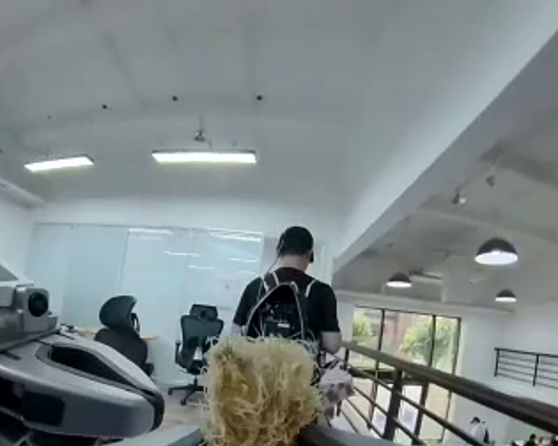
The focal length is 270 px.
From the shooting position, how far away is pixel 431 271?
17.722 ft

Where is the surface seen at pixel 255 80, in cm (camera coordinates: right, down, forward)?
(-23.7, -160.5, 299.3)

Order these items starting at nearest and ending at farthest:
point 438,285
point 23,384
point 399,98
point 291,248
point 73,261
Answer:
point 23,384, point 291,248, point 399,98, point 73,261, point 438,285

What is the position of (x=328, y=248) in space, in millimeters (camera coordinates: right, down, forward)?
(723, 357, 3900)

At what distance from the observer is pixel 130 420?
0.101 meters

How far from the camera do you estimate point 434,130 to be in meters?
1.500

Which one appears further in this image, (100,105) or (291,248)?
(100,105)

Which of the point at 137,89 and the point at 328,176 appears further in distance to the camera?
the point at 328,176

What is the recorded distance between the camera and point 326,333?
114.9 cm

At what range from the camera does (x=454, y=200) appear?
10.672 ft

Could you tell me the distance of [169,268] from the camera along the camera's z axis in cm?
381.9

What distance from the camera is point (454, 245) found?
5.549 meters

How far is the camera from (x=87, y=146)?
3841 millimetres

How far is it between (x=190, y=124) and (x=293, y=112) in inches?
52.40

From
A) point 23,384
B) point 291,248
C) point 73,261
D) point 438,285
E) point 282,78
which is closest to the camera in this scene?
point 23,384

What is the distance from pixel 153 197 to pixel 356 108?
3209 millimetres

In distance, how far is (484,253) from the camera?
270.4 centimetres

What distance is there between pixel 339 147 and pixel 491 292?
4.989 m

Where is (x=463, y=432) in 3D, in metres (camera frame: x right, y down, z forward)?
(0.833, 0.839, 0.798)

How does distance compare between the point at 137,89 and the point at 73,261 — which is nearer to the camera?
the point at 137,89

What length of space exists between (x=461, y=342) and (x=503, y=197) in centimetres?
396.5

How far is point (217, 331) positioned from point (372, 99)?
310.7 cm

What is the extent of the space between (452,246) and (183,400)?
6.104 metres
